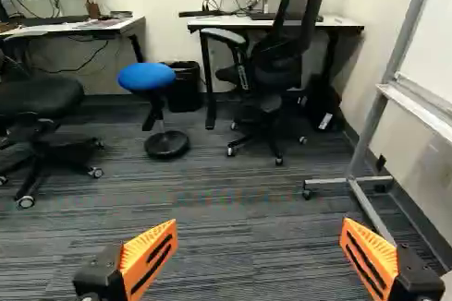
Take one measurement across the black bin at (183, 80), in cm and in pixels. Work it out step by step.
Physical span ≈ 46.0 cm
Edges: (183, 61), (183, 112)
Span in pixels = 112 - 61 = 51 px
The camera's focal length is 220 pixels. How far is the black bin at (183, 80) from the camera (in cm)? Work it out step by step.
Depth = focal length × physical span / span in pixels = 220 × 46.0 / 51 = 198.4 cm
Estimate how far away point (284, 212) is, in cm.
124.3
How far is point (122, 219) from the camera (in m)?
1.197
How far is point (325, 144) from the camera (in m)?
1.769
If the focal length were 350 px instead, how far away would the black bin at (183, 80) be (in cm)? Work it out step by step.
Depth = focal length × physical span / span in pixels = 350 × 46.0 / 51 = 315.7 cm
